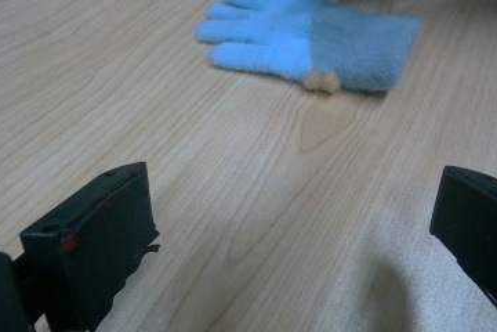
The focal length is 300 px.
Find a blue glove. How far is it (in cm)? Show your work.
Pixel: (316, 38)
Opposite edges: (202, 22), (407, 62)
Span in pixels = sqrt((407 - 202)^2 + (62 - 22)^2) = 209 px
True span: about 12.5 cm
Distance from the camera = focal length * true span / span in pixels = 300 * 12.5 / 209 = 17.9 cm
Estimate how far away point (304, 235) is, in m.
0.12
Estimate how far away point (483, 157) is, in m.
0.14
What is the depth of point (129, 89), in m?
0.17
